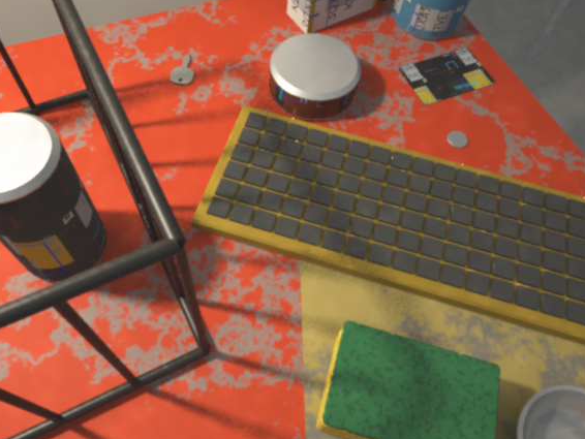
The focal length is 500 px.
The estimated distance from the card located at column 445, row 75 to the can located at column 26, row 193 is 41.0 cm.
Seen from the camera, the can located at column 26, row 193 lies at a depth of 27.4 cm.
The estimated depth of the card located at column 445, row 75 from the camera is 51.3 cm.
The distance between the camera and the spot at column 310, row 233 comes out to 39.1 cm.
